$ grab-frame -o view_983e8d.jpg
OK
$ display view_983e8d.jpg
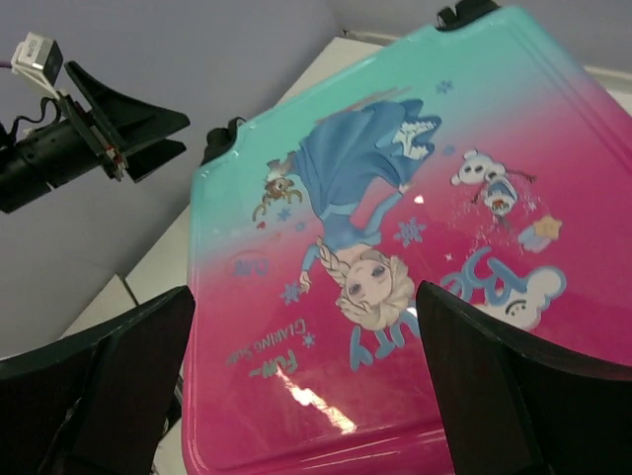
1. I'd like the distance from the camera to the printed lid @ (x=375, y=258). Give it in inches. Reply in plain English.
Somewhere near 11.0 in.
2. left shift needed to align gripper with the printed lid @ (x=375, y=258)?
no
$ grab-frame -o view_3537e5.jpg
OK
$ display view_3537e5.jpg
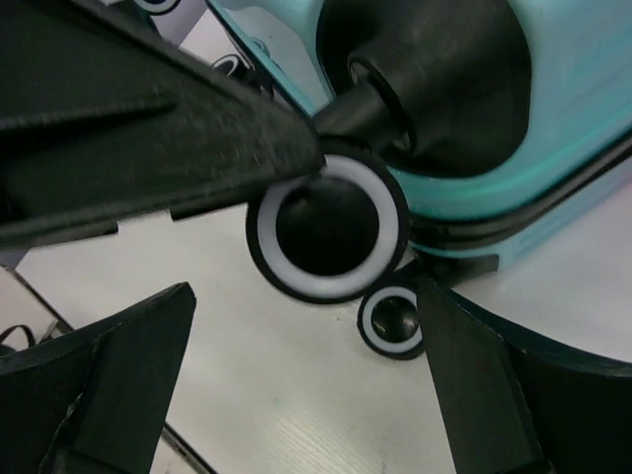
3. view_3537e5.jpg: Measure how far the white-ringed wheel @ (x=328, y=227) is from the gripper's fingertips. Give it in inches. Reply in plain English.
1.4 in, roughly.
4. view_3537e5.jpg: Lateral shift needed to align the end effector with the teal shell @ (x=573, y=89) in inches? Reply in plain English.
Probably 4.0 in right.
